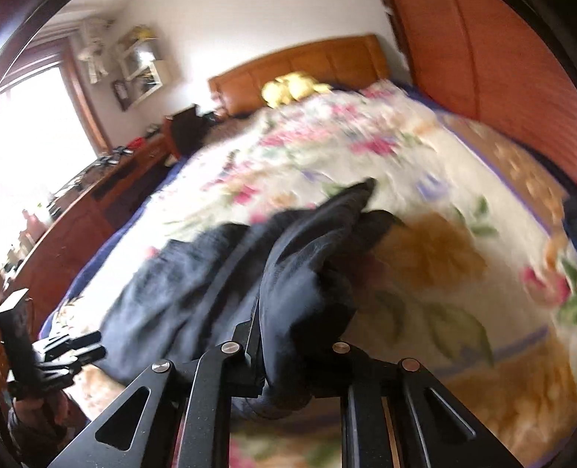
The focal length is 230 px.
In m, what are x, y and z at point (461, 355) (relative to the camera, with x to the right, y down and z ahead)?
(0.205, 0.139, 0.182)

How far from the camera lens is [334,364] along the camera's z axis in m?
0.072

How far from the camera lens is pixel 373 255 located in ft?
1.078

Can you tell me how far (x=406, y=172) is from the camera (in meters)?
0.491

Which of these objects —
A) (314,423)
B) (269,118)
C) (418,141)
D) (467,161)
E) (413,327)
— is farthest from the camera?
(269,118)

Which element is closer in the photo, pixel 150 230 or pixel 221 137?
pixel 150 230

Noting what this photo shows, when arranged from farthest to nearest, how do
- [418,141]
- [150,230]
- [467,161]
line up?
[150,230] → [418,141] → [467,161]

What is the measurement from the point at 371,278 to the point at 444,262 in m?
0.121

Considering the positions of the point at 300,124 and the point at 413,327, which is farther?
the point at 300,124

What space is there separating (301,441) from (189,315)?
0.239 meters

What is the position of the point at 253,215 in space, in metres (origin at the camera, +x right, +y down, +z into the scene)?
(-0.087, -0.046, 0.563)

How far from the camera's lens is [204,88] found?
155.5 cm

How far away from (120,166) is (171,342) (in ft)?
4.878

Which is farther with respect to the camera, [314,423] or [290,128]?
[290,128]

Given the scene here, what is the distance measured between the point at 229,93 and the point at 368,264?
1.762 m

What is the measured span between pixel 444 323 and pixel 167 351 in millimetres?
379

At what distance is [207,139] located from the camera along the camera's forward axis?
1.442 m

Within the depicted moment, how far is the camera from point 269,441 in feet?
0.556

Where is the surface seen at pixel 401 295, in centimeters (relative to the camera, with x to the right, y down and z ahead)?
(14.9, 7.9, 26.8)

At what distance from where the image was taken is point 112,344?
293mm

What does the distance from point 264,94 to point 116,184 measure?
1.163m

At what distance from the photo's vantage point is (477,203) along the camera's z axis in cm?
33.3

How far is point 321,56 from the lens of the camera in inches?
50.14
